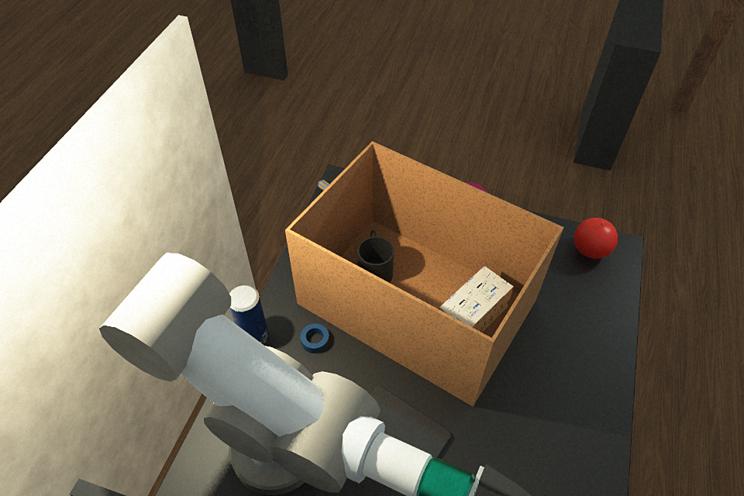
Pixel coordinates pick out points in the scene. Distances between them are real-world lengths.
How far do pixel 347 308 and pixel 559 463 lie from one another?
0.43 metres

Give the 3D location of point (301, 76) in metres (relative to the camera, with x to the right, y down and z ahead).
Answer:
(-0.310, -0.759, 2.720)

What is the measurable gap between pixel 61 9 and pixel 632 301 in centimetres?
304.3

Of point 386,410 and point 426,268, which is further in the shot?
point 426,268

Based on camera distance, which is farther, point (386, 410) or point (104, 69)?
point (104, 69)

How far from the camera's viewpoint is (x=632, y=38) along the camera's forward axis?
1.99 meters

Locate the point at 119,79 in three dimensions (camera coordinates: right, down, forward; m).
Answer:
(-0.456, -0.305, 1.113)

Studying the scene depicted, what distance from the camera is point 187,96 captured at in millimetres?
1314

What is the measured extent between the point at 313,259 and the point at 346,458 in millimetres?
349

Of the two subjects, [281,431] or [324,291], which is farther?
[324,291]

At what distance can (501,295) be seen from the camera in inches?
43.56

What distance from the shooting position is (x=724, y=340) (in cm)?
189.9

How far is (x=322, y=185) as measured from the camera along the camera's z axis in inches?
53.46

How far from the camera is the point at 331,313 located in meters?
1.13

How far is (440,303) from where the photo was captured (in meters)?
1.18

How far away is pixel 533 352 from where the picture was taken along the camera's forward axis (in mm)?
1121

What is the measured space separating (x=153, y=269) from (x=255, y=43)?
203.7 centimetres

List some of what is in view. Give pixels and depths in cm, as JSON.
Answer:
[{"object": "can", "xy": [249, 312], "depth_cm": 102.7}, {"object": "box", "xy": [480, 300], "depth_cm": 110.0}]
